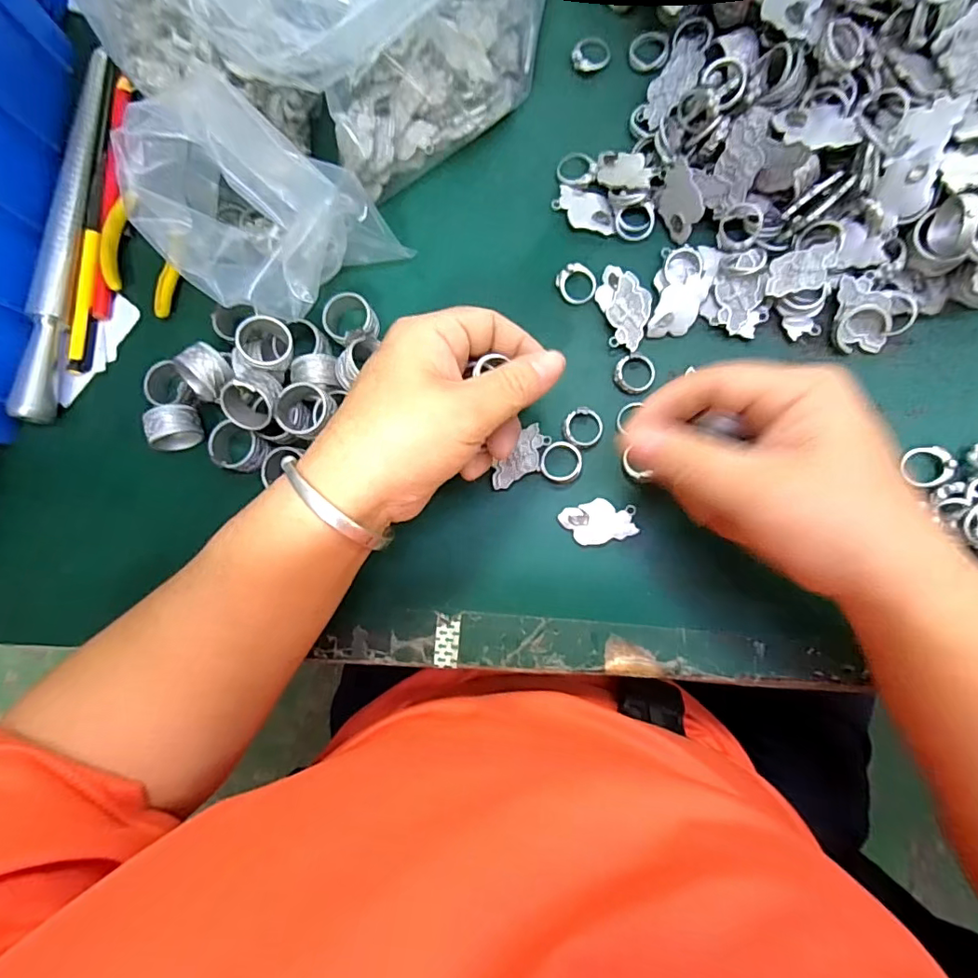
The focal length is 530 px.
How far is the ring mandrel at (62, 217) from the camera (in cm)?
32.0
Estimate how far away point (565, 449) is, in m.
0.277
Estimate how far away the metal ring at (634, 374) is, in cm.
28.0
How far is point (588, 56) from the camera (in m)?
0.299
